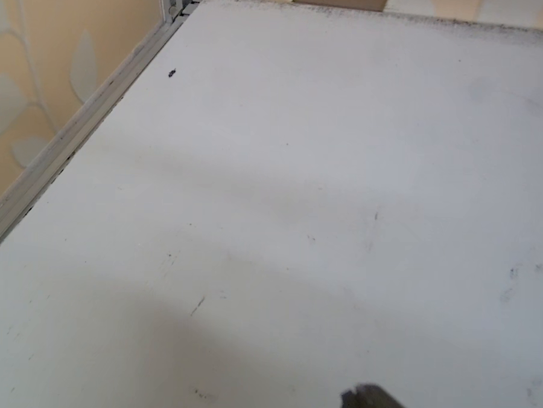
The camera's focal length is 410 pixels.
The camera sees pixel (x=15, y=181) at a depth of 0.337 m.
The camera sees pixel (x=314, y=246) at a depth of 0.270 m.
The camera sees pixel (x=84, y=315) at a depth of 0.225 m.
